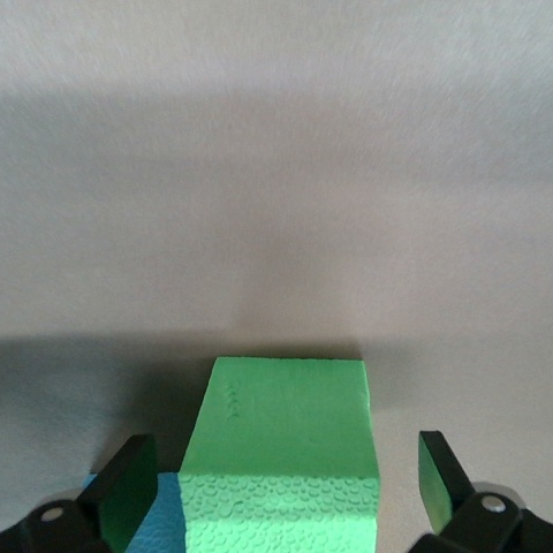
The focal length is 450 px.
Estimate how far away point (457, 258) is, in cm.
16.5
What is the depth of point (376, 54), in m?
0.138
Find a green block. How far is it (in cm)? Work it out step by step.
Location: (280, 471)
Opposite edges: (186, 455), (375, 455)
Apparent size = 375 − 186 = 189 px
Physical size ≈ 5.5 cm
Depth = focal length × physical size / apparent size = 450 × 5.5 / 189 = 13.1 cm
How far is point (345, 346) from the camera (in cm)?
17.8
